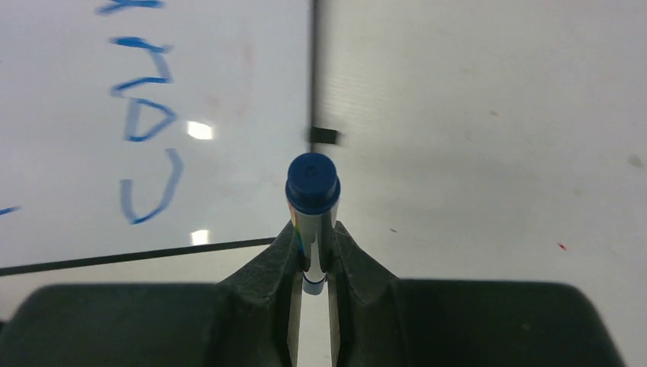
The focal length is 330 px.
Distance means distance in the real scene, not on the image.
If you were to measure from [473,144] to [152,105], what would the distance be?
27.2cm

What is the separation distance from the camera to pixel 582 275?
0.31 metres

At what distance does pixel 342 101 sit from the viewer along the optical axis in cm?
31.3

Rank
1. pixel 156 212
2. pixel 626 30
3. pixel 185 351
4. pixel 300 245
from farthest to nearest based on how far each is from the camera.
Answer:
pixel 626 30 > pixel 156 212 > pixel 300 245 > pixel 185 351

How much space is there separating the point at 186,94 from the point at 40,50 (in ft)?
0.29

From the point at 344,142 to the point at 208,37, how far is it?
147mm

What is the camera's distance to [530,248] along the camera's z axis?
1.036ft

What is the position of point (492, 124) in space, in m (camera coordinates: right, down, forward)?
(0.157, -0.054, 0.301)

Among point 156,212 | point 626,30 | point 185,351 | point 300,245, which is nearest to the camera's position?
point 185,351

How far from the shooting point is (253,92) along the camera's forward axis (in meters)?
0.27

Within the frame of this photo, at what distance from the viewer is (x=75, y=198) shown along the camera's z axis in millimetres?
224

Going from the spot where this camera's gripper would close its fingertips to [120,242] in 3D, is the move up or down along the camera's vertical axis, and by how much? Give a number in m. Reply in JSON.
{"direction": "down", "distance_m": 0.025}

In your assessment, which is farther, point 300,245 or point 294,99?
point 294,99

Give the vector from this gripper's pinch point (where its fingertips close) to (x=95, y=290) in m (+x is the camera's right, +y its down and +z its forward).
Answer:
(-0.019, -0.008, -0.117)

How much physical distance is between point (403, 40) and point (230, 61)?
0.507ft

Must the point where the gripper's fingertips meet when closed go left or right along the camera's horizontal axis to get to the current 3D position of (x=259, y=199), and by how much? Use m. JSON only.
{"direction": "left", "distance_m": 0.049}

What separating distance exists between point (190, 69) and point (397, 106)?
18.1 cm

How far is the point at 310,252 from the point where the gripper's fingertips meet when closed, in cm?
4.6

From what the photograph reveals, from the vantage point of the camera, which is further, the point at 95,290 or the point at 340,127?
the point at 340,127

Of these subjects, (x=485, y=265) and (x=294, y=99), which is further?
(x=485, y=265)

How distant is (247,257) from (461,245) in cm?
21.7

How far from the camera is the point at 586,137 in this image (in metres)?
0.29

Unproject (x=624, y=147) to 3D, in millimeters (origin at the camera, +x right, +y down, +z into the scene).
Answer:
(271, -32, 292)

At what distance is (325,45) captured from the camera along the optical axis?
297 millimetres

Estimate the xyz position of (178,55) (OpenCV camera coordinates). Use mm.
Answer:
(-103, -92, 238)

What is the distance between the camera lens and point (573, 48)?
28.4cm

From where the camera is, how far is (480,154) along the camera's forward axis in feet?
1.01
